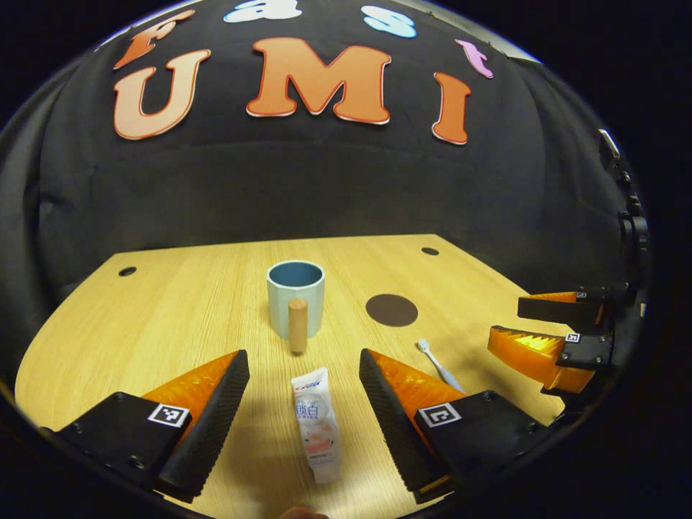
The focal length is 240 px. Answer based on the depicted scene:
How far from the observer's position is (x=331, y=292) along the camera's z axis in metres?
0.41

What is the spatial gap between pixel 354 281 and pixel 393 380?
1.163 ft

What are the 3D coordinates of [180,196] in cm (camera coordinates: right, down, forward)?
(-45.3, -20.9, 50.3)

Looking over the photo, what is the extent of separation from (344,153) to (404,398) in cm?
65.1

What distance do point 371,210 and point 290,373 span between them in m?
0.59

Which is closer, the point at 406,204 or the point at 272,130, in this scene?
the point at 272,130

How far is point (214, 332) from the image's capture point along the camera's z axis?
27.6 centimetres

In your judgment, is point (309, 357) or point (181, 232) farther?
point (181, 232)

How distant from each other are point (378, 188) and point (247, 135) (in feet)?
1.36

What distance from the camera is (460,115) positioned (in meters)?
0.61

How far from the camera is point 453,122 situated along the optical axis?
2.005ft

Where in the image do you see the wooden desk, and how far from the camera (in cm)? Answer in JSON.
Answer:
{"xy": [182, 310], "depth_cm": 30.6}

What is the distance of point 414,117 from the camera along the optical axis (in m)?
0.57

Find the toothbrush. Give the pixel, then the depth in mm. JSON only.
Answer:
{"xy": [442, 371], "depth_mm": 246}

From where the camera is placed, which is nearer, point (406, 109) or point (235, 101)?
point (235, 101)

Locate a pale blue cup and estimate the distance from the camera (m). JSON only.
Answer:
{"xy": [293, 290], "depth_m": 0.247}

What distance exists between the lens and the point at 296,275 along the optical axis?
300 millimetres

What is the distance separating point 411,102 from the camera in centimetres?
54.1

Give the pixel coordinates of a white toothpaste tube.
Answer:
[316, 424]

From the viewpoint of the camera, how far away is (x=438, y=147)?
64.9cm

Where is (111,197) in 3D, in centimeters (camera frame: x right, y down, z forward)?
(-70.0, -23.0, 40.2)
